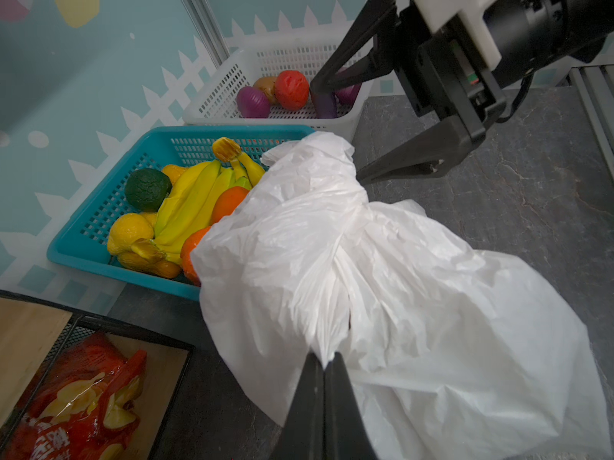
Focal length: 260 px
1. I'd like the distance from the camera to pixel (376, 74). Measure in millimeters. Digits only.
214
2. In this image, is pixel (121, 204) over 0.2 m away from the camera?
yes
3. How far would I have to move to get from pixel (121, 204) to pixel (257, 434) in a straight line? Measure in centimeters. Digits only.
40.6
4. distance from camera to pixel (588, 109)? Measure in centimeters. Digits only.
38.4
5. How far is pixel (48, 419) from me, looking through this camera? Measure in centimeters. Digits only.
27.3
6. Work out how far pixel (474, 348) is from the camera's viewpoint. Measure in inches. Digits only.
3.7
